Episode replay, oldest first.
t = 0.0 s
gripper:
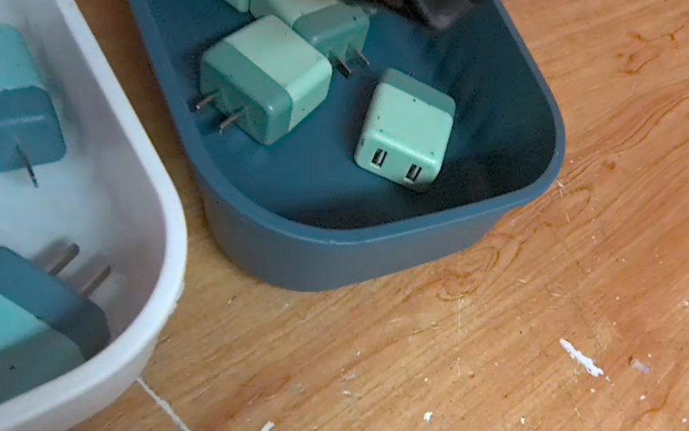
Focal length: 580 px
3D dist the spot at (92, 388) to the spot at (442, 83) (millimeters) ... 236
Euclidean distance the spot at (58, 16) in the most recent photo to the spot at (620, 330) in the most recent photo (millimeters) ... 275
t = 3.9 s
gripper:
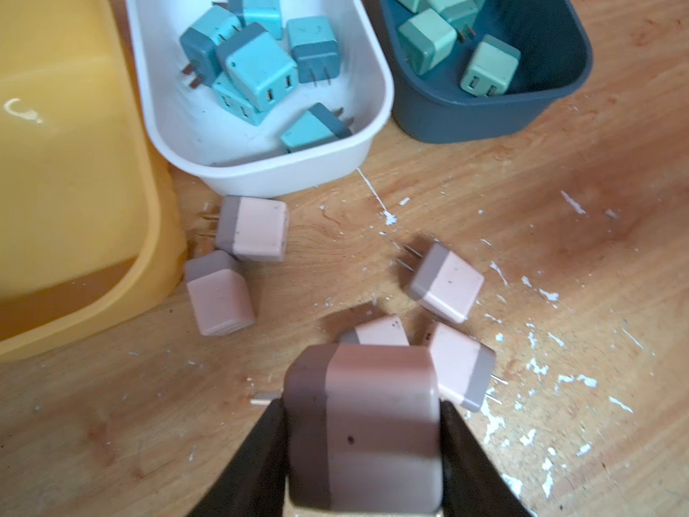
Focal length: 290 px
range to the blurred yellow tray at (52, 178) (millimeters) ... 234
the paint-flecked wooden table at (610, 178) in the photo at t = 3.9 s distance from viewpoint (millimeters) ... 263
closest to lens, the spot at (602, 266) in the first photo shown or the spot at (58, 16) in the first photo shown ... spot at (58, 16) in the first photo shown
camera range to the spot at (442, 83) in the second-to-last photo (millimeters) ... 333
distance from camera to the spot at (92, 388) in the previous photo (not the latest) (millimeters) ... 166
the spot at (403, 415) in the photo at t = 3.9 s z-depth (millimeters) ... 78
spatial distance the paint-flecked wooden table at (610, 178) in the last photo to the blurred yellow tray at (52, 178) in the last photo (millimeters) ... 482
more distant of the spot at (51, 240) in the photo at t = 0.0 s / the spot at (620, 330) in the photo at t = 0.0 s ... spot at (620, 330) in the photo at t = 0.0 s
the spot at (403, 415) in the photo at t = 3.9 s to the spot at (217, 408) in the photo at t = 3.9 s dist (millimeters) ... 170
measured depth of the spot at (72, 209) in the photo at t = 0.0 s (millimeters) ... 254
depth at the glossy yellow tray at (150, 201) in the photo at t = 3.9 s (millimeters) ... 166
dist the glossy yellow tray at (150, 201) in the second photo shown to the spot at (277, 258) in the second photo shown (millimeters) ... 82
